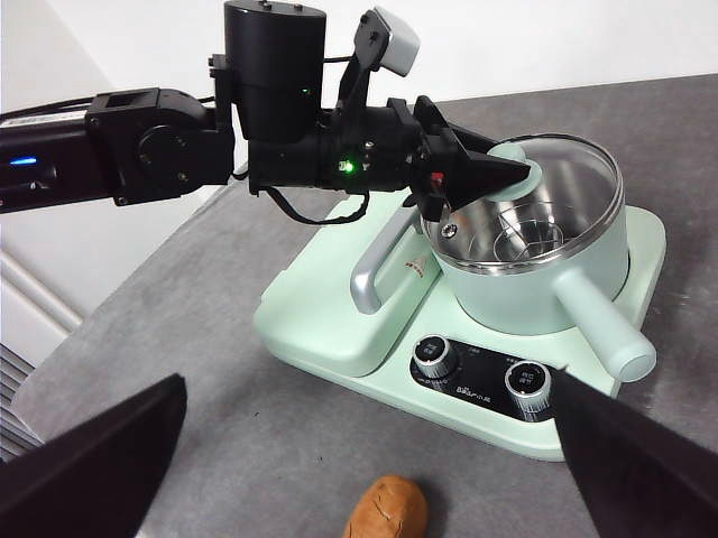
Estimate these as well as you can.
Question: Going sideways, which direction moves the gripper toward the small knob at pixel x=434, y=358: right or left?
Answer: right

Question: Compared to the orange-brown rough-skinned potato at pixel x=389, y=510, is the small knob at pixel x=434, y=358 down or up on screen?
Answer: up

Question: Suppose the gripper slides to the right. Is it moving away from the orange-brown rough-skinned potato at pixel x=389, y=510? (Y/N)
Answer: N

